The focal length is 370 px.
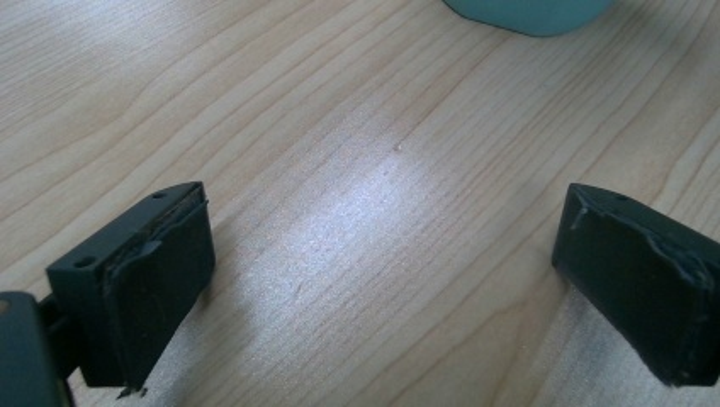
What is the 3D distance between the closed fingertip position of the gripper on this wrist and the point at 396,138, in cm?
2.7

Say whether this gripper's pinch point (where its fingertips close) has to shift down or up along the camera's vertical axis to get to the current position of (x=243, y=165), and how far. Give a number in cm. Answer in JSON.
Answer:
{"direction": "up", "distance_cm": 1.8}

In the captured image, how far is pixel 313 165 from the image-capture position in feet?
0.359

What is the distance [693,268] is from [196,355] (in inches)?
3.94

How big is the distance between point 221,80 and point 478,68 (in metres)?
0.087

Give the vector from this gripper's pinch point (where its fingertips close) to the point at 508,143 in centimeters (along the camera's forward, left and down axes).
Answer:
(0.2, -3.6, -2.5)

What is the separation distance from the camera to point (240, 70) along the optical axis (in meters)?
0.123

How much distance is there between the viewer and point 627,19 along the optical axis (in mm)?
136

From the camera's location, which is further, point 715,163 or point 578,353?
point 715,163

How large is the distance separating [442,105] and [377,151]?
1.09 inches

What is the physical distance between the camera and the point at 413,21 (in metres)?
0.134

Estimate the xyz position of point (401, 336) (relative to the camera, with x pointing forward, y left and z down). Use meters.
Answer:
(0.091, -0.011, 0.033)

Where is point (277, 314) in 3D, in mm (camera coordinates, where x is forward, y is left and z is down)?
(92, 20, 28)

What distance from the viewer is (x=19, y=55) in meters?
0.124

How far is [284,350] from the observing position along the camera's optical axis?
0.292ft

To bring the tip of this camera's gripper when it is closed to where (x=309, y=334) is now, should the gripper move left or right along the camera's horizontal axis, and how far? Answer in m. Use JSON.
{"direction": "left", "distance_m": 0.023}

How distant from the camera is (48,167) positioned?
0.107 m

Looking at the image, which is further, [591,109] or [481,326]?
[591,109]

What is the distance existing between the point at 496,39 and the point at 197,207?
116 millimetres

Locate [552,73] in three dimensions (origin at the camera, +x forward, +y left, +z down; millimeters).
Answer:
(126, -67, -44)

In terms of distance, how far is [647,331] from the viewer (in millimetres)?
64

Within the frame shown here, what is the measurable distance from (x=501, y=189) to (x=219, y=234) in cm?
8.1

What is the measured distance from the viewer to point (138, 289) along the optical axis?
2.44 inches

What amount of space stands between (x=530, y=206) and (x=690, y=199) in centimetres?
4.8
